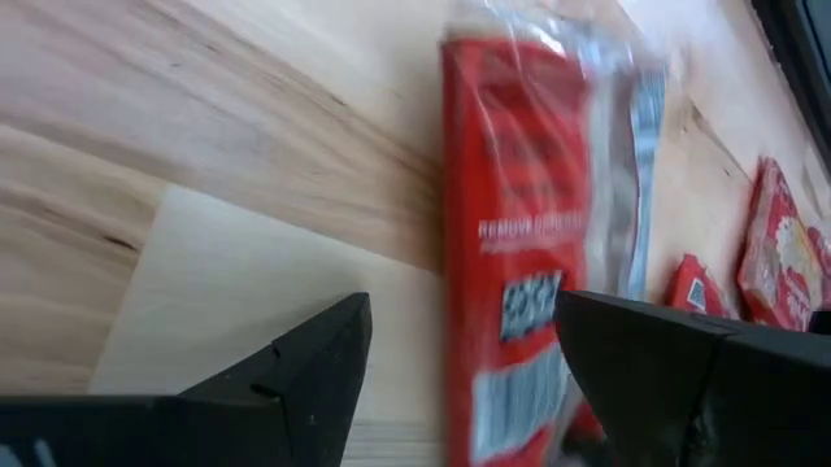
Is the red popcorn bag at (781, 274) within a radius of 41 cm around the gripper fingertips? True or false?
Answer: true
